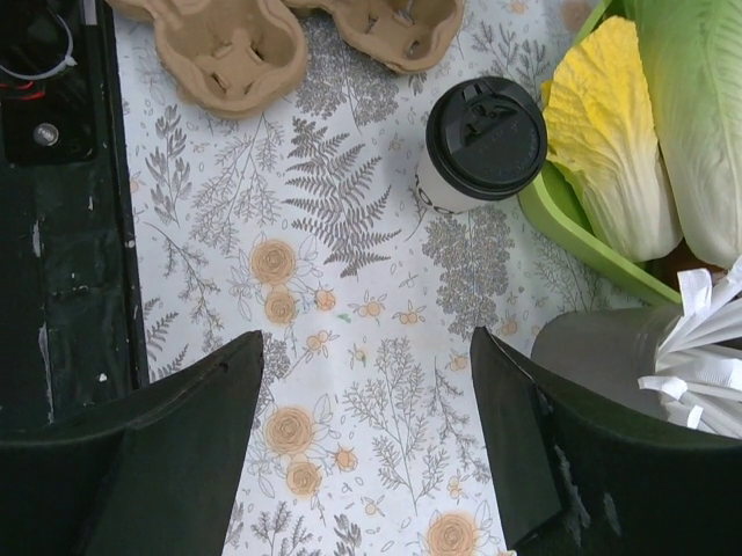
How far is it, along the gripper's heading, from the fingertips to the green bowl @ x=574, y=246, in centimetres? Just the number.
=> 19.6
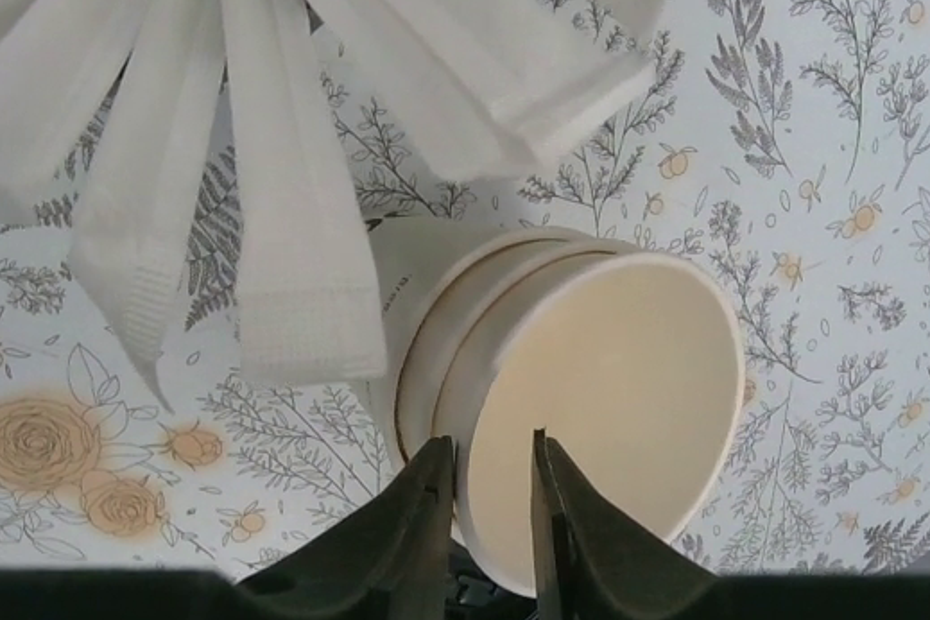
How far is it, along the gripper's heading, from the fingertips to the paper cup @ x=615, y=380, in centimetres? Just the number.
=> 3.9
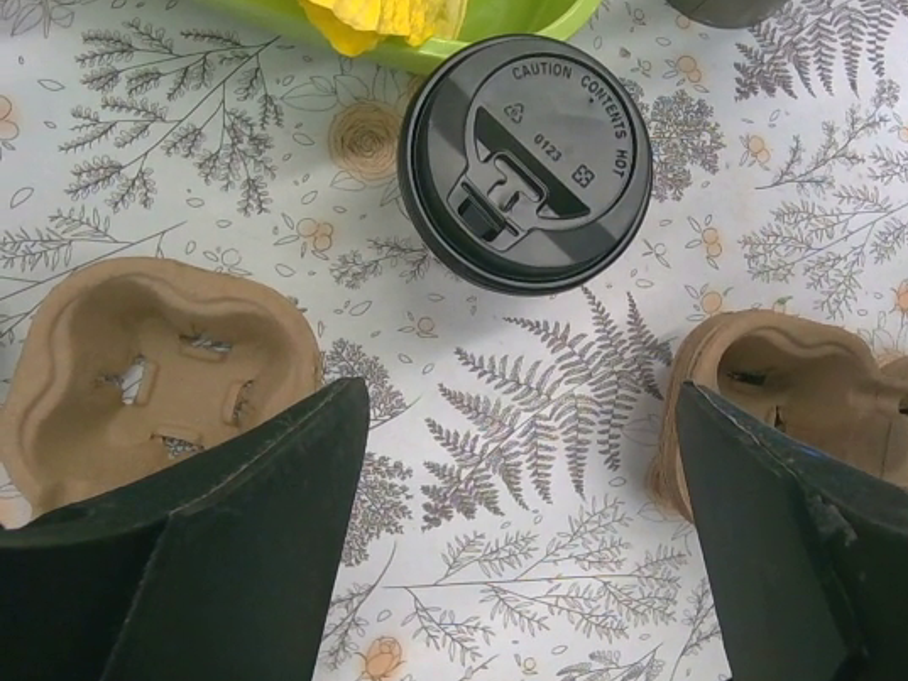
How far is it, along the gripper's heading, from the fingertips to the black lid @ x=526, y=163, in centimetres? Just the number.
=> 9.8
